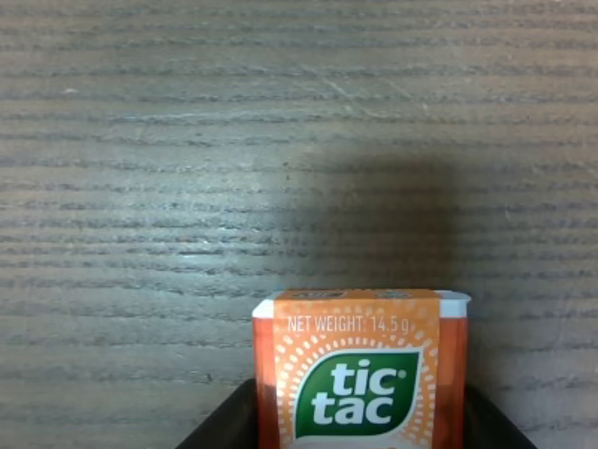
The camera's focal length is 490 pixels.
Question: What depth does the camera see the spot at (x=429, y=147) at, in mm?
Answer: approx. 98 millimetres

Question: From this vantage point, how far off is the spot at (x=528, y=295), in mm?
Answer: approx. 95 millimetres

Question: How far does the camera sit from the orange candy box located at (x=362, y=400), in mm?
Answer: approx. 70 millimetres

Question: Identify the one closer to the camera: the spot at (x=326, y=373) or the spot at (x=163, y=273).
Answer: the spot at (x=326, y=373)

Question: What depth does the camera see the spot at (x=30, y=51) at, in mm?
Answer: approx. 104 millimetres

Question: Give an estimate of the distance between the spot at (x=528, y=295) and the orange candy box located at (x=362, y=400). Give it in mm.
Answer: approx. 47 millimetres

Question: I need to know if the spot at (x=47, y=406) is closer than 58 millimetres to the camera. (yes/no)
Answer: no

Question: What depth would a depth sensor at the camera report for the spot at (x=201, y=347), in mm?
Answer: approx. 99 millimetres

